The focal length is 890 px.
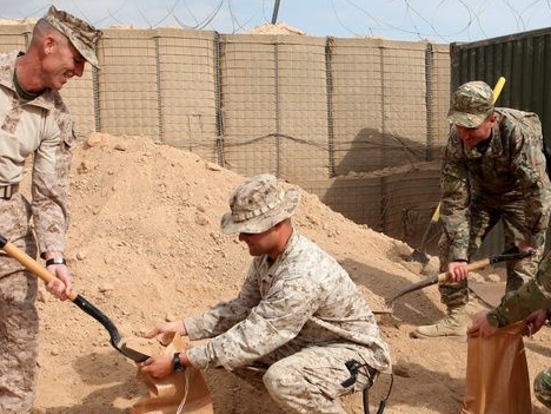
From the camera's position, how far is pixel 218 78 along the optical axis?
8581 millimetres

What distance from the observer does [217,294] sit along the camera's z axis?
20.0ft

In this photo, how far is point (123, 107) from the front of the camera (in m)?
8.26

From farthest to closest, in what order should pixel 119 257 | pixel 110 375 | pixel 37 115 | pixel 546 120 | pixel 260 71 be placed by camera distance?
pixel 260 71 → pixel 546 120 → pixel 119 257 → pixel 110 375 → pixel 37 115

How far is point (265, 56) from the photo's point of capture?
8.70 metres

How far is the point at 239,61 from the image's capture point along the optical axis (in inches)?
340

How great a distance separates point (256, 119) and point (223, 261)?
8.66 ft

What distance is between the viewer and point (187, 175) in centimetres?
714

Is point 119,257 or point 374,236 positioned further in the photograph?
point 374,236

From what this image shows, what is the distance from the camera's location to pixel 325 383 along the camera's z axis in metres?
3.95

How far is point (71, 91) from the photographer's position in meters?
8.14

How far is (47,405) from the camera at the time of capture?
4.93m

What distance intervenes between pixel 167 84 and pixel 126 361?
142 inches

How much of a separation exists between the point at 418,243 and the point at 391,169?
32.6 inches

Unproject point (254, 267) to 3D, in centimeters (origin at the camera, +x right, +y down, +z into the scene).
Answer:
(-10, 28, 423)

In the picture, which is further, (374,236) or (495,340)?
(374,236)

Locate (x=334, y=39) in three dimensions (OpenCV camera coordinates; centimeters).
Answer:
(60, -165, 900)

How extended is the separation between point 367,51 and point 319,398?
577 centimetres

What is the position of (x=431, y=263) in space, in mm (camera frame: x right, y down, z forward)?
(1345, 484, 7610)

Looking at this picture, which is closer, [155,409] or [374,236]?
[155,409]

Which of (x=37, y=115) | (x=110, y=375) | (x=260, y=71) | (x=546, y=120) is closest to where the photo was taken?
(x=37, y=115)

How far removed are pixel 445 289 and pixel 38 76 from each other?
125 inches

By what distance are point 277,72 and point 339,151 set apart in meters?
1.01
